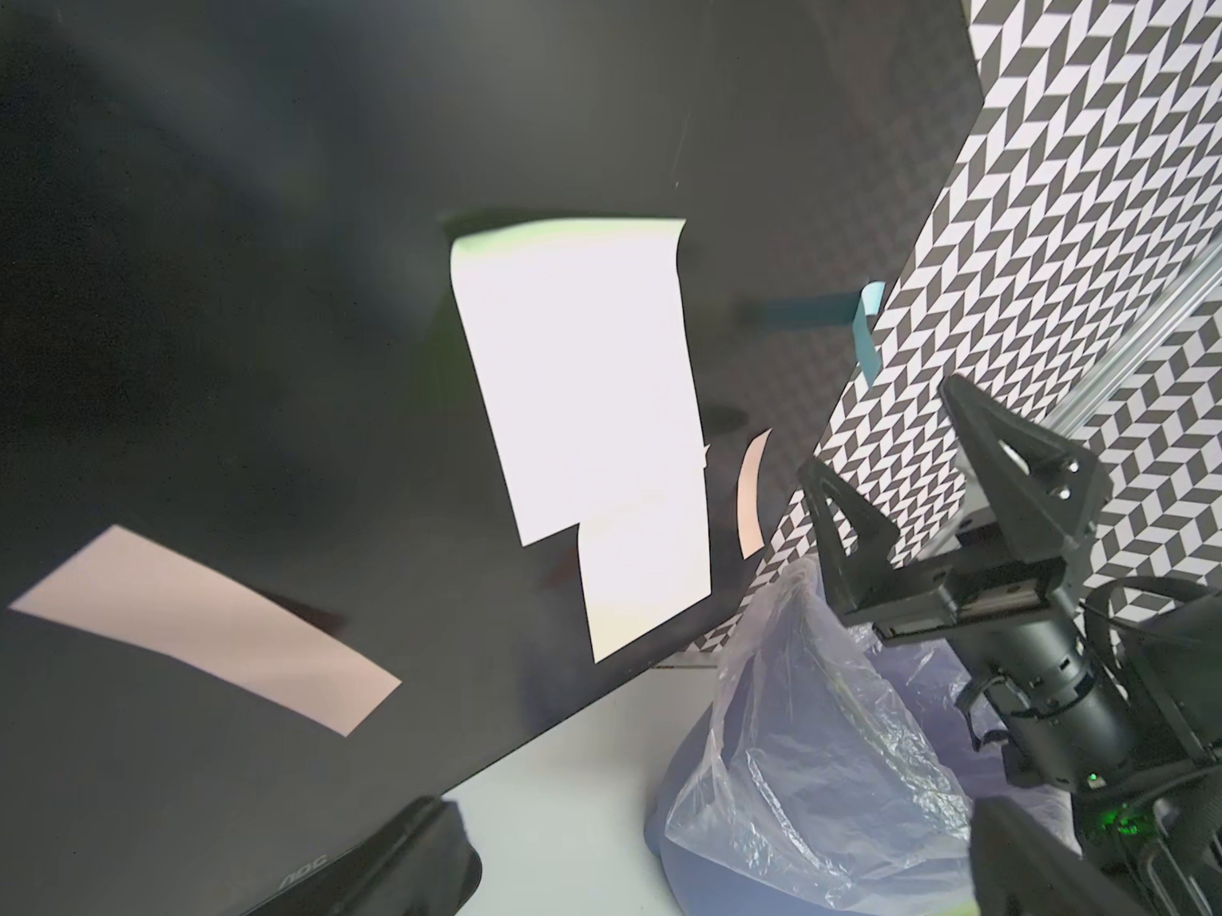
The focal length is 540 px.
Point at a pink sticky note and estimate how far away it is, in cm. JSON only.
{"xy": [131, 592], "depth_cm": 10.5}
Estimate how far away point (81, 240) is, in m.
0.078
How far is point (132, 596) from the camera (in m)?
0.105
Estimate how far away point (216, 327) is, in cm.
9.4
